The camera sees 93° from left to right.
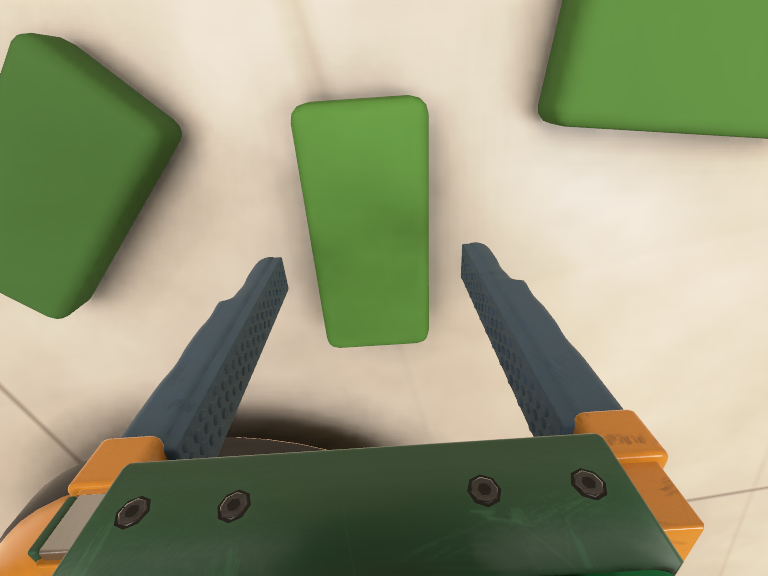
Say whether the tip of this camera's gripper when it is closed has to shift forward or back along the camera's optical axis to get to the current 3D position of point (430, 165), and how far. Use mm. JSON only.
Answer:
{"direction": "forward", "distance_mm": 39}

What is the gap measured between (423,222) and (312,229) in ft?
0.190

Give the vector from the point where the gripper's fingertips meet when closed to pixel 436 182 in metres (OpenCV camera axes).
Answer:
(0.035, -0.051, 0.043)

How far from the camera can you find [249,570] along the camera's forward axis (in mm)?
47

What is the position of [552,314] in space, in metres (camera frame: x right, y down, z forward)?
(0.119, 0.019, 0.258)

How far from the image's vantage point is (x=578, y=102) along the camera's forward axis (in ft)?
0.537

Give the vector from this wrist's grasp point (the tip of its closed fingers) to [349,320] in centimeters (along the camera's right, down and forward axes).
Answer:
(-1.6, 2.9, 5.0)

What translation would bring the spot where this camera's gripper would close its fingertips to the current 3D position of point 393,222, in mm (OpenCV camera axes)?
(10, -24, 21)

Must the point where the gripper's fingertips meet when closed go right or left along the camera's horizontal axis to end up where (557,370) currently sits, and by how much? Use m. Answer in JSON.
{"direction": "right", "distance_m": 0.047}

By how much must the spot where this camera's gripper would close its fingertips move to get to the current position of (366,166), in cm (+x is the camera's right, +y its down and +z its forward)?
(-0.3, -4.8, 0.7)

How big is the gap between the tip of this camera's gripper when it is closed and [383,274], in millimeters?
36

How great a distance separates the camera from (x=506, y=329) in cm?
10.8

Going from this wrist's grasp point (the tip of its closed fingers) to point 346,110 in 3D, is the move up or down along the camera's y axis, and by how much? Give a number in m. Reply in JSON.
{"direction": "up", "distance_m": 0.070}

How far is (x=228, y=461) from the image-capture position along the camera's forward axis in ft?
0.200

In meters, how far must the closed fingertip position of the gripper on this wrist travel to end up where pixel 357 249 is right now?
0.031

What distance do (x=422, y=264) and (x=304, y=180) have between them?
2.97 inches

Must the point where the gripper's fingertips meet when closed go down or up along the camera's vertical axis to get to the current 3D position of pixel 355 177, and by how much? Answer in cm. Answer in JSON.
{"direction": "up", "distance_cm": 4.4}

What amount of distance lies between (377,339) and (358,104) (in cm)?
12.9

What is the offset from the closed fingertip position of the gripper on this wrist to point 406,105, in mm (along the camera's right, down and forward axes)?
(15, -72, -4)

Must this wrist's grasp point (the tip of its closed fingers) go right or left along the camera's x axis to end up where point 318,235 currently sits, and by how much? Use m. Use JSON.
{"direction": "left", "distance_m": 0.029}
